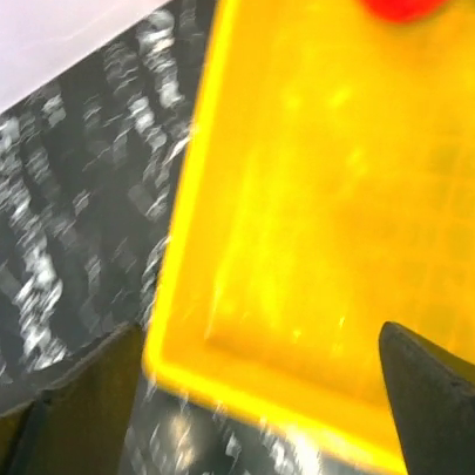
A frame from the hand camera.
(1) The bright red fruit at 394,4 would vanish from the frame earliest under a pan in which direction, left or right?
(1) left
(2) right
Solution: (1) left
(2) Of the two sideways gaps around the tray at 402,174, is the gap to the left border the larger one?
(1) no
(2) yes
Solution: (2) yes
